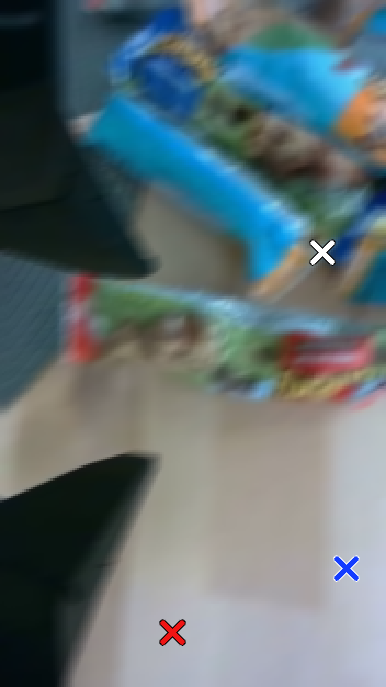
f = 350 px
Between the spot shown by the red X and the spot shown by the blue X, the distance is 7 cm.
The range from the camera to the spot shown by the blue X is 12 cm.
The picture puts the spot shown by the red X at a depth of 13 cm.
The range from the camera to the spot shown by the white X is 13 cm.
